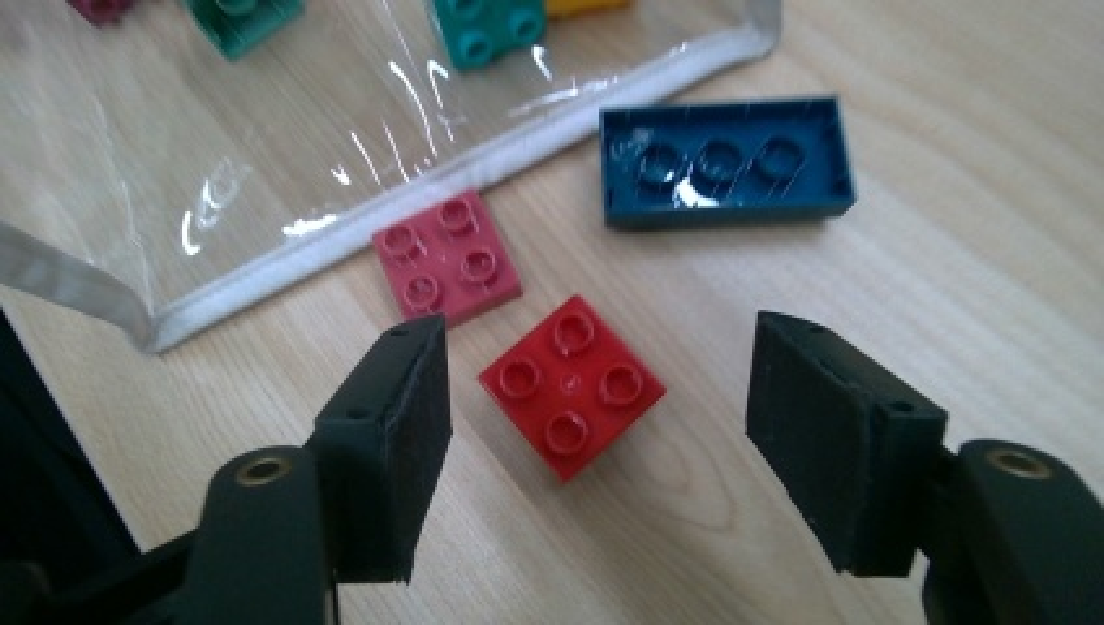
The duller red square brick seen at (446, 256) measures 0.03 meters across.
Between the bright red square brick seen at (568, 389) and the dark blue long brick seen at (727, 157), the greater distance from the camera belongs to the dark blue long brick.
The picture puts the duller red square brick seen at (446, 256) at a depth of 0.15 meters.
